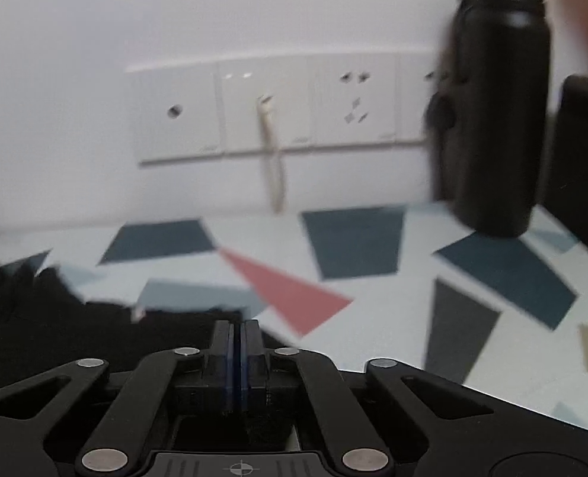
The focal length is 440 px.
(1) Which is closest to the camera between the spot at (565, 329) and the spot at (125, 287)? Return JSON.
Solution: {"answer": "spot at (565, 329)"}
(2) How far is it from the spot at (565, 329) over to the spot at (10, 99)? I need it in mm. Return JSON.
Solution: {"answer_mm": 532}
(3) Say the depth of the spot at (400, 71). I need it in mm. Return JSON.
Solution: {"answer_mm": 398}
(4) Is the spot at (533, 33) nearer the camera than the spot at (107, 135), or is it the reverse? Return JSON.
Solution: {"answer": "spot at (533, 33)"}
(5) i need the depth for the spot at (10, 99)
I need it in mm. Return JSON.
Solution: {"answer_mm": 365}
